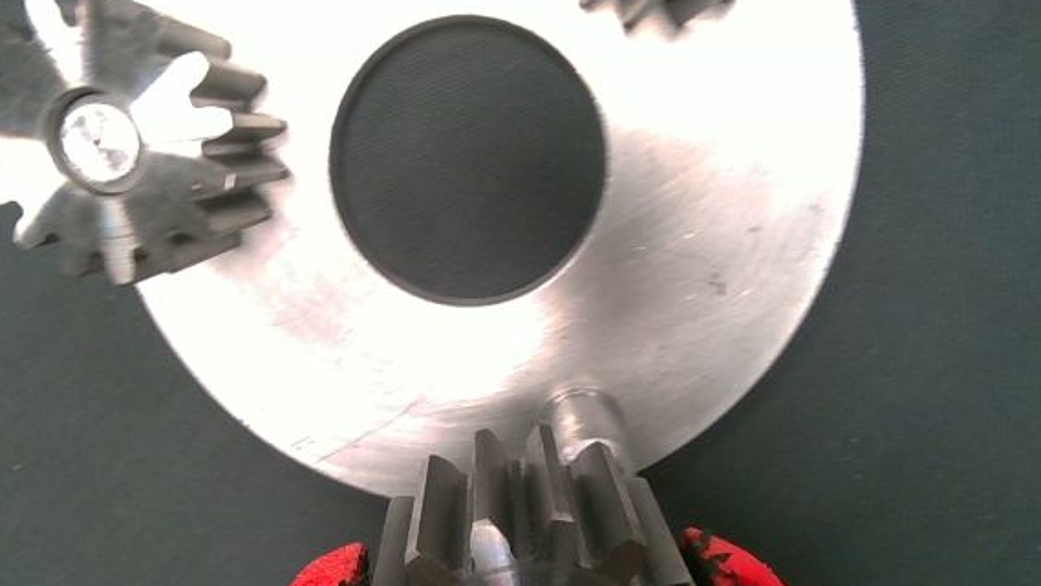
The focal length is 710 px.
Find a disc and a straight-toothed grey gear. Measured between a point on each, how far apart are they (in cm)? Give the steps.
Disc: at (359, 374), depth ≈ 14.0 cm
Straight-toothed grey gear: at (123, 136), depth ≈ 10.2 cm
Offset in the image plane ≈ 4.5 cm
Depth offset = 14.0 - 10.2 = 3.8 cm
Straight-line distance = sqrt(offset in the image plane^2 + depth offset^2) = sqrt(4.5^2 + 3.8^2) = 5.9 cm
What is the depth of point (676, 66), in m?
0.119
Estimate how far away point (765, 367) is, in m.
0.134
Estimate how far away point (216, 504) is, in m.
0.157
